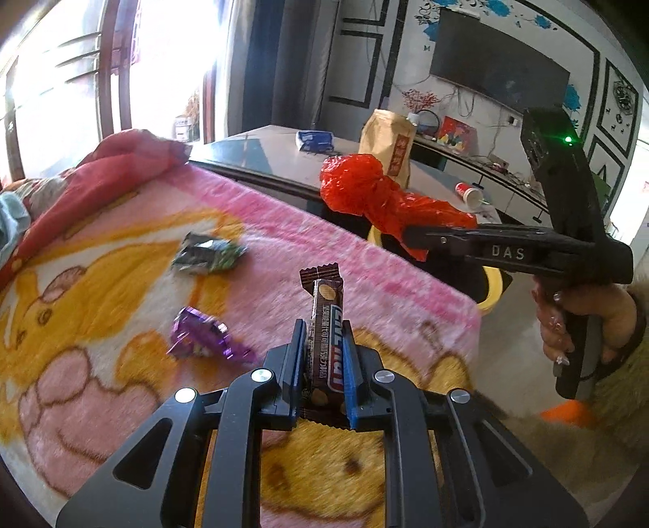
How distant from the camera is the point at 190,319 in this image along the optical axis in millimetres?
177

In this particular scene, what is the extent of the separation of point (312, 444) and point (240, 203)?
1.016 ft

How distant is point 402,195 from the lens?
196 mm

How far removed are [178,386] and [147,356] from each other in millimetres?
40

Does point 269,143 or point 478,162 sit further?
point 478,162

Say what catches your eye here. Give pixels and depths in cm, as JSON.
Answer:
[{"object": "brown snack-bar wrapper", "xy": [327, 325], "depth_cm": 10.6}]

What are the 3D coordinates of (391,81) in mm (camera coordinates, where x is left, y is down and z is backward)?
(-618, -1682, -1742)

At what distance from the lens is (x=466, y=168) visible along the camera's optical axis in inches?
62.63

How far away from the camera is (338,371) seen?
0.089 m

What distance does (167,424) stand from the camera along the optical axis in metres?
0.049

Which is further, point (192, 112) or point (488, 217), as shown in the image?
point (192, 112)

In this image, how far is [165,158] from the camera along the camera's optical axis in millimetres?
376

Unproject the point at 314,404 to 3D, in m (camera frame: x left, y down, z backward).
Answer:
(0.003, 0.050, -0.081)

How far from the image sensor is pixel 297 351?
0.298 feet

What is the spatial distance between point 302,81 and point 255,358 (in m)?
2.296

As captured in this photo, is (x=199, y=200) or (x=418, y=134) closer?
(x=199, y=200)

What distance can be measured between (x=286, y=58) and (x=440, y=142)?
151.4cm

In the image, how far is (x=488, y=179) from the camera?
1547mm
